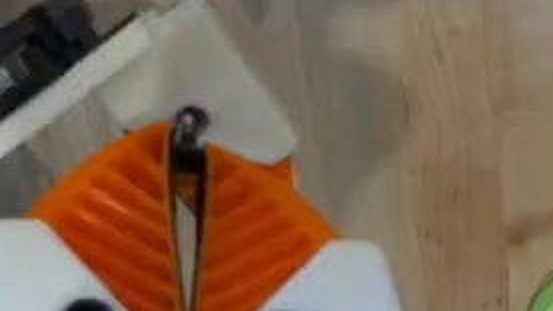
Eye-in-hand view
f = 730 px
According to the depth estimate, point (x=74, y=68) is 191 millimeters from the camera.
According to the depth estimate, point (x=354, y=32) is 386 millimeters from the camera.
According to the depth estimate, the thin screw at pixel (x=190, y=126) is 203 millimeters from the camera.
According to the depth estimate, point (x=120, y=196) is 170 millimeters from the camera.
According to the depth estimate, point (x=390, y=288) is 155 millimeters from the camera.
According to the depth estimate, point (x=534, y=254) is 424 millimeters from the camera.
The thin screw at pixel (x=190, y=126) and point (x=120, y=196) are 40 millimeters apart.
